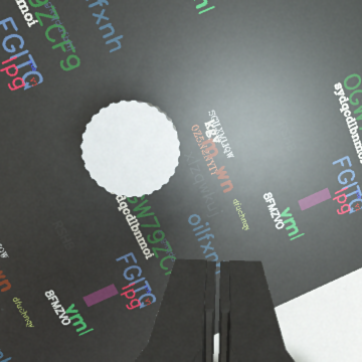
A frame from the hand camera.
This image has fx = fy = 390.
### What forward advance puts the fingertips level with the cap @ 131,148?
Around 31 millimetres forward.

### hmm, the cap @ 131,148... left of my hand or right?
Left, that's it.

